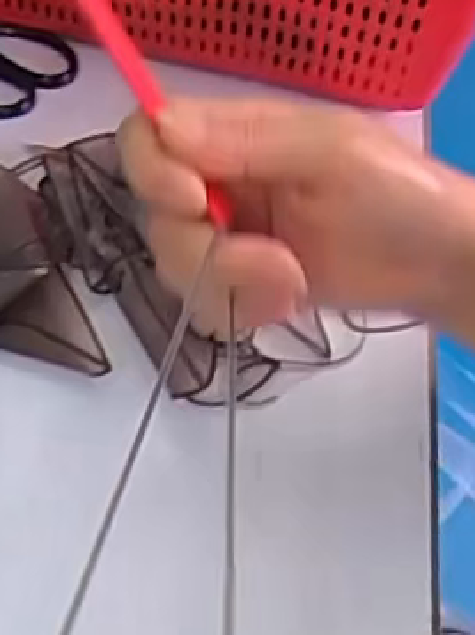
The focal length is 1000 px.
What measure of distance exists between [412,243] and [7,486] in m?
0.167

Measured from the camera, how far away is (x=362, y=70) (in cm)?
49.1

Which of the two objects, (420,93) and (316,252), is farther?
(420,93)

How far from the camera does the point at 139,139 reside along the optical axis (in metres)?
0.299

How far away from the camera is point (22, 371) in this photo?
0.396m

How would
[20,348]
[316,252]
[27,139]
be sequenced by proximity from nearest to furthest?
[316,252] → [20,348] → [27,139]

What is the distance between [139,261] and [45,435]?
3.27 inches

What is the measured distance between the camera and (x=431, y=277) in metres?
0.338

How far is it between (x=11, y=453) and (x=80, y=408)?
0.101 ft

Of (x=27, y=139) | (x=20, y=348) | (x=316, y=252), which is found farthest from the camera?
(x=27, y=139)

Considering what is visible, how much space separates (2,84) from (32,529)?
0.243 meters

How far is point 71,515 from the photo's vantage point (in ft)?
1.184

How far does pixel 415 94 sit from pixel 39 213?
198 mm

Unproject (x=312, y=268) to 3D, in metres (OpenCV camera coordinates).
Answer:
(0.024, -0.016, 0.329)

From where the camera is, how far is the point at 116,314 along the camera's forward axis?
16.14 inches

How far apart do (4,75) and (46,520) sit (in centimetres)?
25.0

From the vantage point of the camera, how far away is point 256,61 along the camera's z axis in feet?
1.663

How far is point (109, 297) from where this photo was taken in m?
0.416

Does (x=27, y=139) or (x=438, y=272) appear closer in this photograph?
(x=438, y=272)

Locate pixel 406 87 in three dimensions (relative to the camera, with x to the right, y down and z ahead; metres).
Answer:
(0.083, -0.113, 0.495)

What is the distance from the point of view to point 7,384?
391mm

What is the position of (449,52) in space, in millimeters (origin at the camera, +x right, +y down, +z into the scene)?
(100, -126, 476)

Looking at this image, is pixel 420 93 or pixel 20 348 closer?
pixel 20 348
